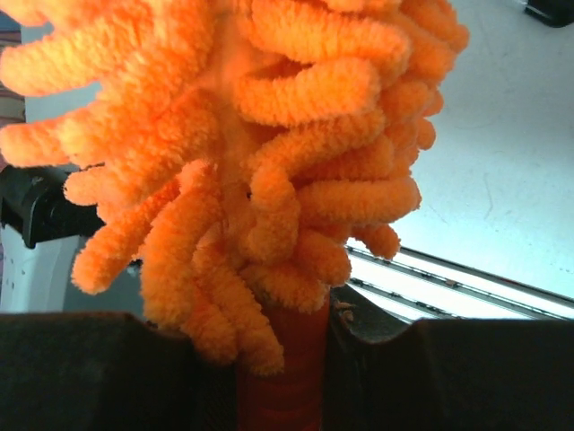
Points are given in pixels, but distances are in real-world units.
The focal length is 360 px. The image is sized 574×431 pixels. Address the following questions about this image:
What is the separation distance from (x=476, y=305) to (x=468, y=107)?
0.538ft

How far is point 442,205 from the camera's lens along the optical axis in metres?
0.300

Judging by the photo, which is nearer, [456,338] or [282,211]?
[456,338]

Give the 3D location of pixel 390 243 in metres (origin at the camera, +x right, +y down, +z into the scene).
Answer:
(0.027, 0.006, 0.091)

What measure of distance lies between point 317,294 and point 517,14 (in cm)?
29.1

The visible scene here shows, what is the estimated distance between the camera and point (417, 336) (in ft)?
0.110

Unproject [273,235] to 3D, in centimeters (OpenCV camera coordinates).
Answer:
(-0.2, 0.3, 6.7)

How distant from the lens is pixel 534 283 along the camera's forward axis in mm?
278

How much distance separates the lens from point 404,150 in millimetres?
79

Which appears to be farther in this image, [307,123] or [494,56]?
[494,56]

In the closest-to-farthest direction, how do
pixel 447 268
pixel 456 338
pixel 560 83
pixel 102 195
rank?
pixel 456 338, pixel 102 195, pixel 560 83, pixel 447 268

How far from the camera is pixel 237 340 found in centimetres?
6.6

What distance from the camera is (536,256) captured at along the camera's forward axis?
0.274 m

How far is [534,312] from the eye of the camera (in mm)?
280

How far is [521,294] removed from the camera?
0.282m

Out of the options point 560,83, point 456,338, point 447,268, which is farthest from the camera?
point 447,268

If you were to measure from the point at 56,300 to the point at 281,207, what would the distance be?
46.2cm

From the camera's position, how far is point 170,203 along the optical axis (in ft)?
0.225

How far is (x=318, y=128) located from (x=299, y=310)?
3.6 cm

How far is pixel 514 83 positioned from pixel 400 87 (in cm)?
25.2

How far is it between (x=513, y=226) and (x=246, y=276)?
0.278 m

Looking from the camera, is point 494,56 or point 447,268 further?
point 447,268

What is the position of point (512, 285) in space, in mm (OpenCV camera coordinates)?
(183, 54, 285)
